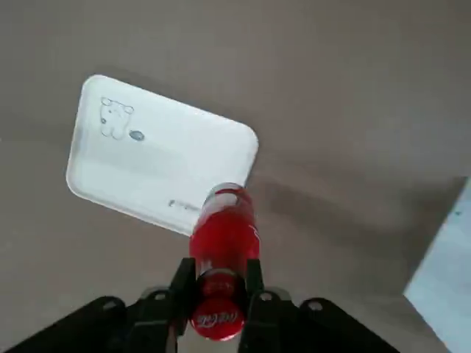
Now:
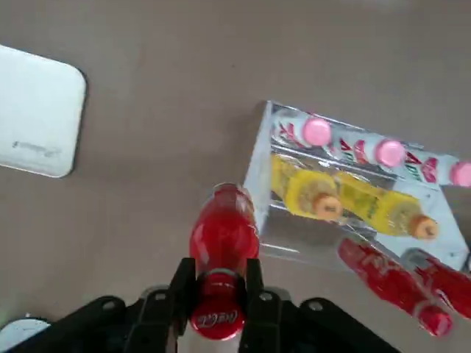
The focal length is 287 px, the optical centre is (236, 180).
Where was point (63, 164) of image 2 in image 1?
hidden
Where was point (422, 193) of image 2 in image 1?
out of view
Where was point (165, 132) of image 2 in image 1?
[336, 204]
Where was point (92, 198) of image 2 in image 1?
hidden
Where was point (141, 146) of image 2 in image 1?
[306, 216]
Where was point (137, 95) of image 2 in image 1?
[312, 161]
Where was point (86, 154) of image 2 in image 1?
hidden
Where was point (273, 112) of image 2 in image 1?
out of view
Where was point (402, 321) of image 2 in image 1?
out of view
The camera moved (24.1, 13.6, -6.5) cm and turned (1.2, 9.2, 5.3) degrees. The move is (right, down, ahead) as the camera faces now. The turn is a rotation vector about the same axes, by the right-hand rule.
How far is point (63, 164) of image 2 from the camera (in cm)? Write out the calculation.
Same point in image 1: hidden, so can't triangulate
Depth by eye ≈ 56.8 cm
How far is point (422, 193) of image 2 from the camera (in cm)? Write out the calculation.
Same point in image 1: out of view, so can't triangulate
Depth by eye ≈ 57.1 cm
